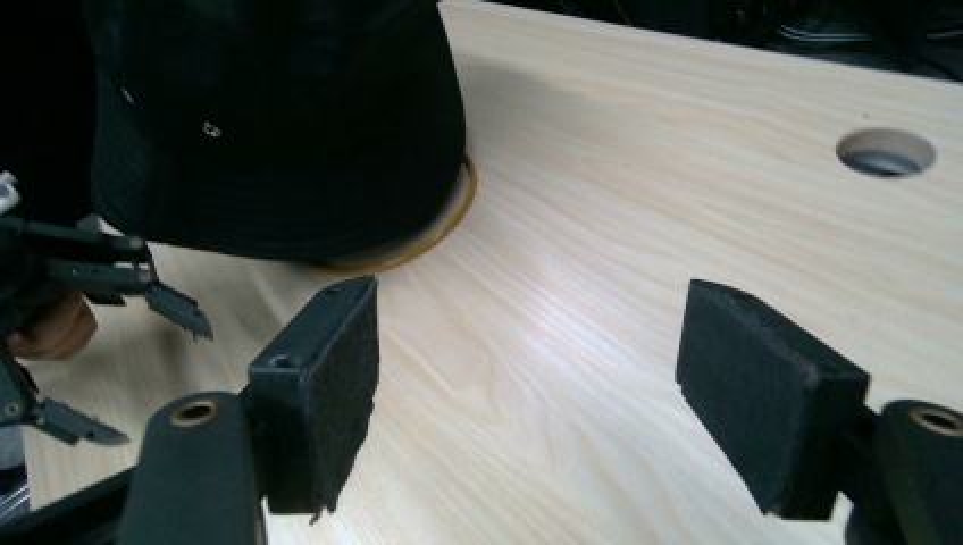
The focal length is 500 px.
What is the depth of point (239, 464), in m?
0.054
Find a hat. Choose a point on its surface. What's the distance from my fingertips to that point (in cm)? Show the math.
Where the fingertips would meet: at (519, 301), depth ≈ 11.2 cm
Hat: at (273, 116), depth ≈ 24.8 cm
Forward = object depth - fingertip depth = 24.8 - 11.2 = 13.6 cm
Right of the fingertips ≈ -11.3 cm
Down from the fingertips ≈ -8.5 cm
Straight-line distance = √(forward² + right² + down²) = √(13.6² + (-11.3)² + (-8.5)²) = 19.6 cm
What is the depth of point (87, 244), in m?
0.279
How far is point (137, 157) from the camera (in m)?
0.267
